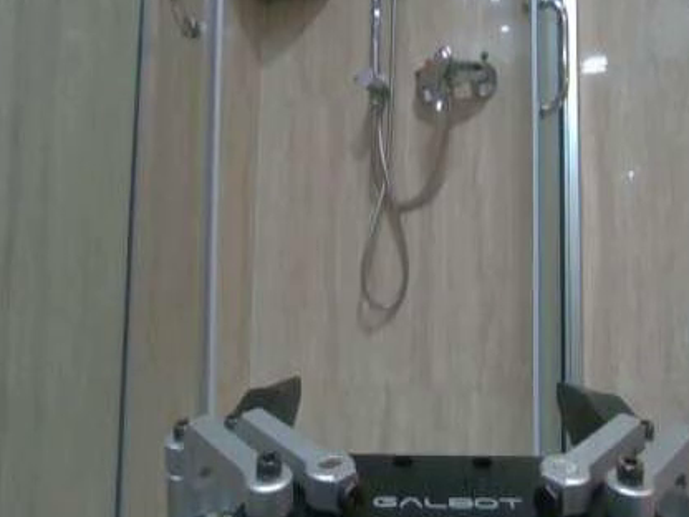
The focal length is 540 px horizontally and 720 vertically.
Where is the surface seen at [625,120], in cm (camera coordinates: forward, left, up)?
(113.4, -62.9, 23.1)

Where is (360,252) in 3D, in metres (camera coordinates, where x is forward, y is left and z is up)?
(1.351, -0.044, 0.012)

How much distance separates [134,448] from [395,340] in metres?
0.748

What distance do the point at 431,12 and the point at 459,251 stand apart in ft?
1.502

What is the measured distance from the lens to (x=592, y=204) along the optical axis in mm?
1156

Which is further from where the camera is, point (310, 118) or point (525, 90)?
point (310, 118)

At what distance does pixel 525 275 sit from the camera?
3.879ft

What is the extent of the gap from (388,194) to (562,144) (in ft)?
1.815

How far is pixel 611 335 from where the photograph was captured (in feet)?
3.685

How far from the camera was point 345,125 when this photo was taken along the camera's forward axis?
4.550 feet

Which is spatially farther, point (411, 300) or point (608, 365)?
point (411, 300)

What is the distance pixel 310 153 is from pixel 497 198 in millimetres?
494

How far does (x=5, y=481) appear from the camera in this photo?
0.751 m

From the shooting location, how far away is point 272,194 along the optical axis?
1454 millimetres

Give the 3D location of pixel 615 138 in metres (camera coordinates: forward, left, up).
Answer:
(1.140, -0.607, 0.201)

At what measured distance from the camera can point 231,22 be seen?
1370 mm

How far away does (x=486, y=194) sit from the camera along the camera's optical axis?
4.060 feet

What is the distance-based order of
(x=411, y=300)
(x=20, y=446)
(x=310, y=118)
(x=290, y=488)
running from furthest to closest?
(x=310, y=118) > (x=411, y=300) > (x=20, y=446) > (x=290, y=488)

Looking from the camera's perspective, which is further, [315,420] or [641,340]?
[315,420]

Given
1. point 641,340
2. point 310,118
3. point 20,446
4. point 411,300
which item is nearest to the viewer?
point 20,446

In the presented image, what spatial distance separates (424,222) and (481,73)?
0.978ft

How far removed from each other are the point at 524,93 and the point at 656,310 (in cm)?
46.2

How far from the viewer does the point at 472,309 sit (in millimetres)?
1232
